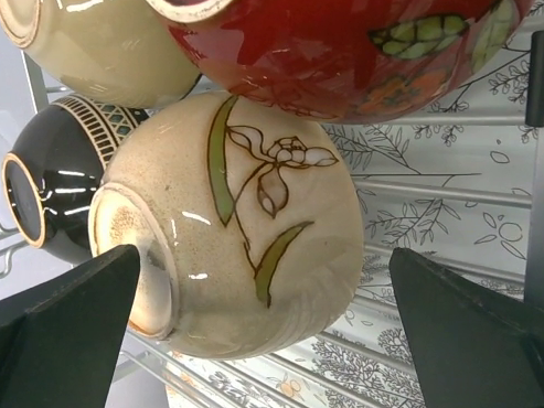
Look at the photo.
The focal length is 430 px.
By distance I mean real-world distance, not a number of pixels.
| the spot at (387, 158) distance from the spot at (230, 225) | 9.1 centimeters |
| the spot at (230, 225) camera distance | 13.2 centimeters |
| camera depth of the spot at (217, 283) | 13.4 centimeters |
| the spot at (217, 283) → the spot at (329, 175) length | 5.2 centimeters |
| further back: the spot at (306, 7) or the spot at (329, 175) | The spot at (329, 175) |
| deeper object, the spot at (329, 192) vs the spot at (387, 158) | The spot at (387, 158) |
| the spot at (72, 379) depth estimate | 10.0 centimeters |
